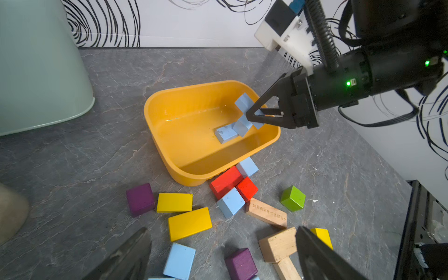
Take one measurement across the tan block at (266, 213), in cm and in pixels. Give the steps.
True size: about 2.8 cm
Edge pixels: (263, 221), (271, 206)
Size in the image = sqrt((271 - 263)^2 + (221 - 206)^2) = 17 px
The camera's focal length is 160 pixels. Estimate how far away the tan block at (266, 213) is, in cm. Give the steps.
Depth = focal length * true size / size in the image = 160 * 2.8 / 17 = 26.4 cm
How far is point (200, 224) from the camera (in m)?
0.23
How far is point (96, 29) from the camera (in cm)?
36.6
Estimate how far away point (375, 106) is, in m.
0.57
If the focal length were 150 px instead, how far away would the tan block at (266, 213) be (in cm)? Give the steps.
Depth = focal length * true size / size in the image = 150 * 2.8 / 17 = 24.7 cm
